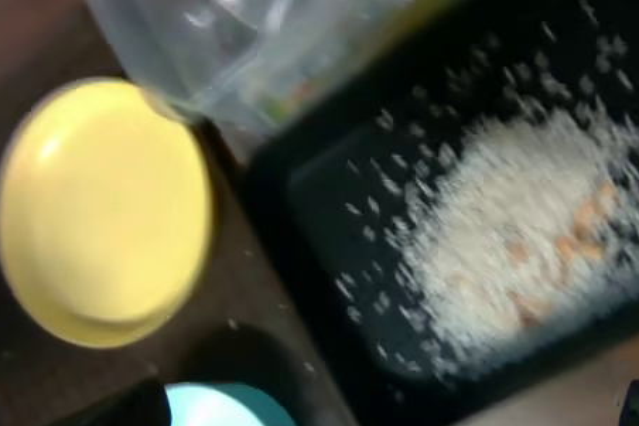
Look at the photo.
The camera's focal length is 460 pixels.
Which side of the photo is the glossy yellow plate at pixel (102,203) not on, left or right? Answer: right
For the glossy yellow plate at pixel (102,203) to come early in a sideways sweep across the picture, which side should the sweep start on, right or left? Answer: left
